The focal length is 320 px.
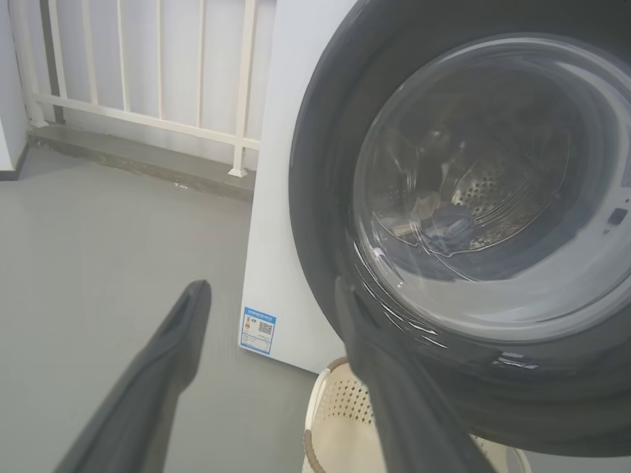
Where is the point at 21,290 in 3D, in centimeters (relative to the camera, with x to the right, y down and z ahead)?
(-66.4, 12.3, 64.4)

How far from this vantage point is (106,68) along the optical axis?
3.628 feet

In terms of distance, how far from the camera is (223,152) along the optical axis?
4.119ft

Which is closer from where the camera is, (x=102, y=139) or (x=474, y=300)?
(x=474, y=300)

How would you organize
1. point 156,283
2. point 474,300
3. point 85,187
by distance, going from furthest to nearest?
1. point 85,187
2. point 156,283
3. point 474,300

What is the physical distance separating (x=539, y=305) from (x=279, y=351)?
0.432 meters

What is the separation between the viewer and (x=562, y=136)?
39.6 centimetres

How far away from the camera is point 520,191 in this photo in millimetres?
454

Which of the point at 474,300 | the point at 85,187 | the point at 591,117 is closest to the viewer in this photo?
the point at 591,117

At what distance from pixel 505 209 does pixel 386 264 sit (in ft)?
0.590

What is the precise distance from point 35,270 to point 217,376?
21.48 inches

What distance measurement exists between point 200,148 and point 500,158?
1.115 metres

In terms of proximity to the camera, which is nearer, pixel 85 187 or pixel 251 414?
pixel 251 414

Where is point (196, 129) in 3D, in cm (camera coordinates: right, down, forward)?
(-44.8, -40.2, 115.2)

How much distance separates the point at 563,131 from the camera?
1.282 feet

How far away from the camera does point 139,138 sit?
1.279m

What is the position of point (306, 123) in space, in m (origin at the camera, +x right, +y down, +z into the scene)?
(-0.011, -0.140, 0.394)

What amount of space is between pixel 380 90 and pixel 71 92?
55.09 inches

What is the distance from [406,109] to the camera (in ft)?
1.357

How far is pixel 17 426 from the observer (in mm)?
425

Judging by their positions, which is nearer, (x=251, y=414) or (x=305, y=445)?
(x=305, y=445)

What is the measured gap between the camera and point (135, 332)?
63.0cm

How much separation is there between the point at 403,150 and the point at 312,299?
0.276m
